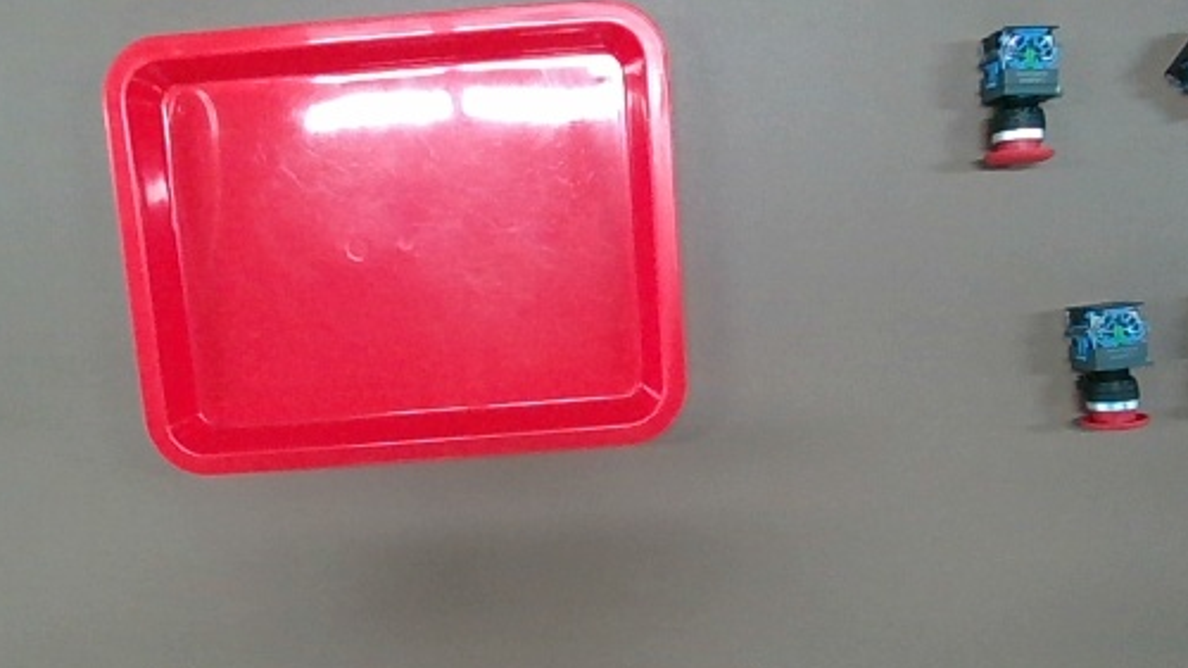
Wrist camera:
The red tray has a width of 33.1 centimeters.
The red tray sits 57.5 centimeters from the camera.
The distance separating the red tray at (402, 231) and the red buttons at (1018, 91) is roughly 37.8 centimeters.
